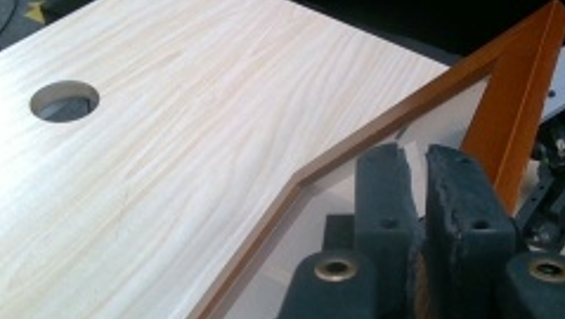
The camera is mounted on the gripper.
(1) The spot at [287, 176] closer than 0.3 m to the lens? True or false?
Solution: false
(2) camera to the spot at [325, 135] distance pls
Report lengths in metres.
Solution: 0.448 m
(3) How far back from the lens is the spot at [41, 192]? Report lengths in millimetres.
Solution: 386 mm
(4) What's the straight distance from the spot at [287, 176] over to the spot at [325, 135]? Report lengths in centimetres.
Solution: 5.8 cm
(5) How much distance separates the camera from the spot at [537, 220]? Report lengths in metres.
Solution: 0.325 m
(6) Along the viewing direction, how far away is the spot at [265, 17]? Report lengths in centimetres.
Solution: 55.8 cm
